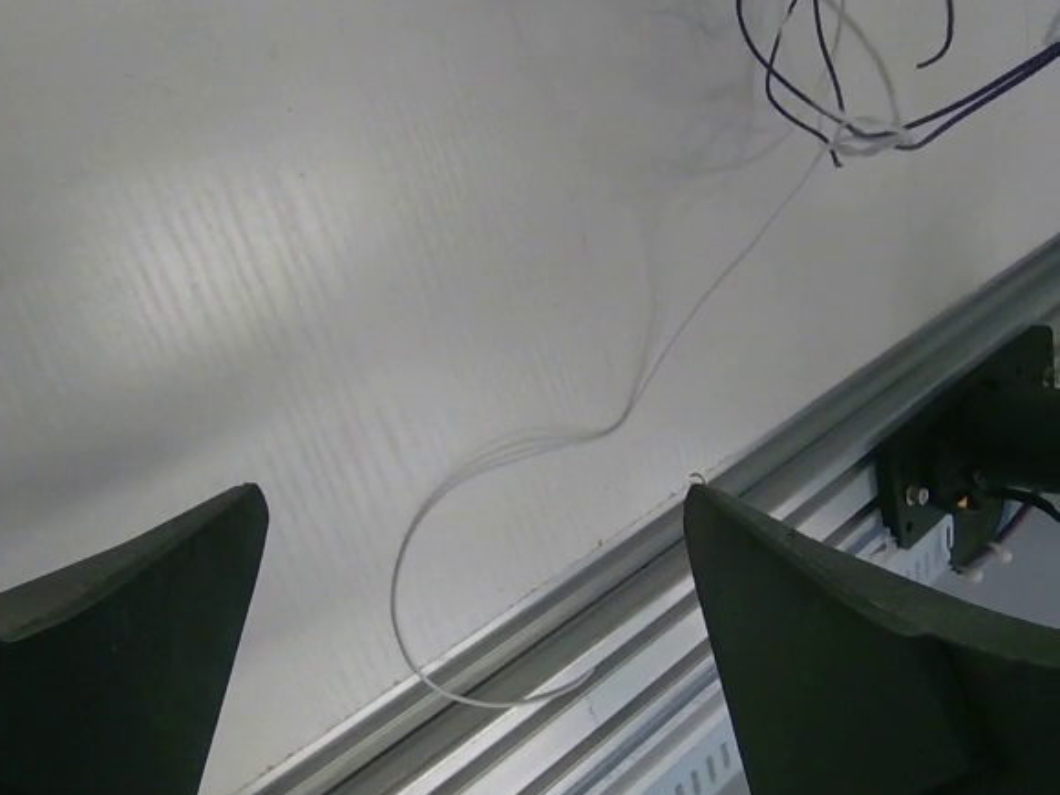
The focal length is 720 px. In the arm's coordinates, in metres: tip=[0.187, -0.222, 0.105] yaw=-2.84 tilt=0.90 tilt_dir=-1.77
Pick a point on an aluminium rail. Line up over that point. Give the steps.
Aluminium rail: pixel (806, 454)
Spot straight below the gripper: (320, 438)
Error right in the image ≈ 0.260 m
Error up in the image ≈ -0.030 m
Image right, in the arm's axes = (cos(yaw), sin(yaw)) = (cos(-2.84), sin(-2.84)) = (-0.955, -0.297)
Image up, in the arm's axes = (-sin(yaw), cos(yaw)) = (0.297, -0.955)
Move = error right × image right + error up × image up = 0.260 × (-0.955, -0.297) + (-0.030) × (0.297, -0.955) = (-0.257, -0.049) m
Target = tip + move = (0.187, -0.222) + (-0.257, -0.049) = (-0.070, -0.271) m
Length of the move = √((-0.257)² + (-0.049)²) = 0.262 m
Lined up before moving (within 0.02 m)? 0.262 ≥ 0.02, so no
